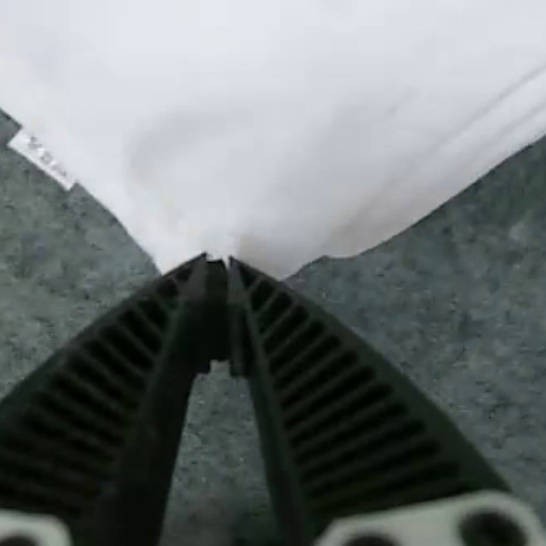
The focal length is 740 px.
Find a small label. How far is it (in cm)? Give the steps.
Pixel: (26, 144)
Edges: (15, 137), (74, 181)
Size in pixels = sqrt((74 - 15)^2 + (181 - 137)^2) = 74 px
Physical size: about 1.7 cm
Distance from the camera = focal length * physical size / size in pixels = 740 * 1.7 / 74 = 17.0 cm
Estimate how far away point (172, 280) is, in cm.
12.6
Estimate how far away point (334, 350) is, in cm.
10.8
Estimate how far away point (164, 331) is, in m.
0.113
